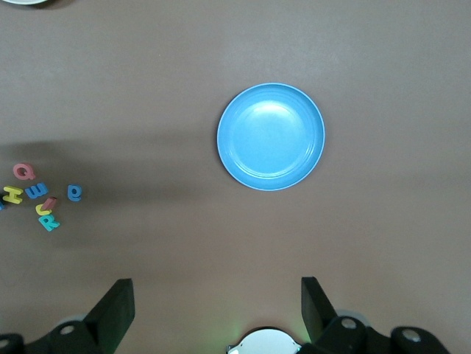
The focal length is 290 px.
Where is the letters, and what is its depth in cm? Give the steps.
Pixel: (37, 193)
Edge pixels: (27, 194), (47, 186)
Span in pixels = √((47 - 27)² + (194 - 186)²) = 22 px
Actual span ≈ 4.3 cm
Distance from the camera = focal length × actual span / span in pixels = 290 × 4.3 / 22 = 56.7 cm
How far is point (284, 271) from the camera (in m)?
0.630
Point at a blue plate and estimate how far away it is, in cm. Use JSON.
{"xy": [271, 136], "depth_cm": 53.9}
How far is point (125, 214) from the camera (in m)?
0.581
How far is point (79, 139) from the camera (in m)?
0.534
